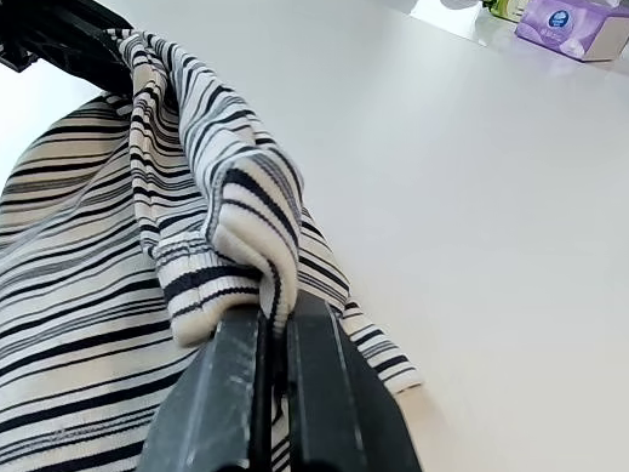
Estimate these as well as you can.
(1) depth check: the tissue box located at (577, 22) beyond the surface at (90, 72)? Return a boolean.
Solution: true
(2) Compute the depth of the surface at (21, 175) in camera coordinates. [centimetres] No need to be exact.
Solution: 19
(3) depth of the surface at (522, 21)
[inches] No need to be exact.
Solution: 26
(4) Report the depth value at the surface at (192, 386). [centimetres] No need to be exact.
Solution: 6
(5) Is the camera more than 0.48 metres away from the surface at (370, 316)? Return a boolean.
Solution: false
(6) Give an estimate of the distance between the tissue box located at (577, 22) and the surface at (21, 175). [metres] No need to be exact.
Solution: 0.72
